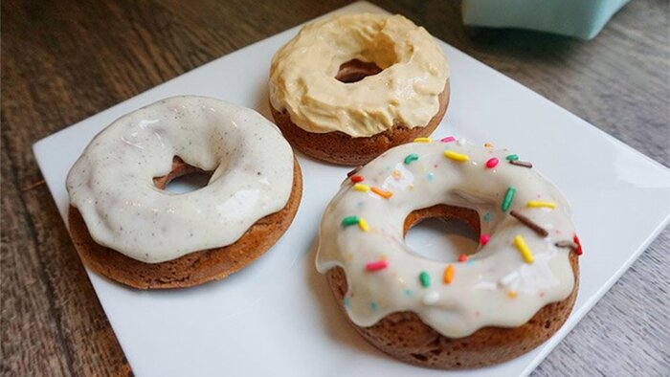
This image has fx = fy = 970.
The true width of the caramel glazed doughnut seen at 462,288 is 83 millimeters.
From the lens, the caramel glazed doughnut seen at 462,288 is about 295 millimeters away.
